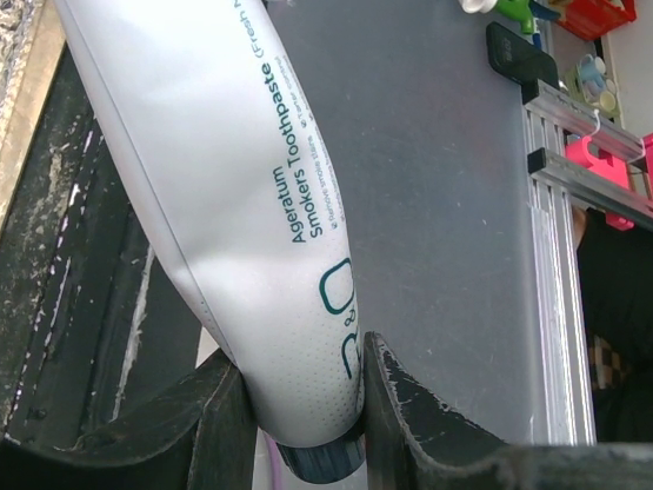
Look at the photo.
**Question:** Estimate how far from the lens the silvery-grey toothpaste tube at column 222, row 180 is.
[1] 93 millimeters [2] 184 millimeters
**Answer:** 1

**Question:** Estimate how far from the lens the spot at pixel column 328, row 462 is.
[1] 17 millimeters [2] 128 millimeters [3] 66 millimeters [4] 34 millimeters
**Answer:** 2

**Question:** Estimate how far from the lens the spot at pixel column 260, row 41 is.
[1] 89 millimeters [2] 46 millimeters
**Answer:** 1

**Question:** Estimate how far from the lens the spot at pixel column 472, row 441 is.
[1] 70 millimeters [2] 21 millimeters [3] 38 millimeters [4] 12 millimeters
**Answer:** 1

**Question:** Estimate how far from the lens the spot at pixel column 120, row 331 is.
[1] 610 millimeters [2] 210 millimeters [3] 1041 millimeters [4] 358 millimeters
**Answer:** 4

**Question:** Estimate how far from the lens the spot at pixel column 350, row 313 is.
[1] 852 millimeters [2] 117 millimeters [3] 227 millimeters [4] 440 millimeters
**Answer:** 2

